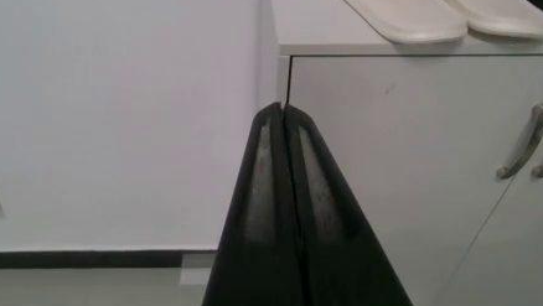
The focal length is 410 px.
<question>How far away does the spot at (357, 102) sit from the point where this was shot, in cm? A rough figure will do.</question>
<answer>30 cm.</answer>
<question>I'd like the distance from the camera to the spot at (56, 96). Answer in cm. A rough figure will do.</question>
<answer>The camera is 56 cm from the spot at (56, 96).</answer>
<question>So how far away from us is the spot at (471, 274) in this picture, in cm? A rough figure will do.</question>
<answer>Around 50 cm.</answer>
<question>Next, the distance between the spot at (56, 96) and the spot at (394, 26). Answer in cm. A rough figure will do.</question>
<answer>That's roughly 49 cm.</answer>
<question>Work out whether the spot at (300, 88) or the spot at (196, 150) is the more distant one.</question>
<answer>The spot at (196, 150) sits farther back.</answer>
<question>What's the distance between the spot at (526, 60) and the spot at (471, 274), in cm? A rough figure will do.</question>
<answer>My estimate is 30 cm.</answer>
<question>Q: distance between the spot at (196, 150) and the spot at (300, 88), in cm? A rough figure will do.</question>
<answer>40 cm</answer>
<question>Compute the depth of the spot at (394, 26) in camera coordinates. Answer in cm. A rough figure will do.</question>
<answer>It's about 26 cm away.</answer>
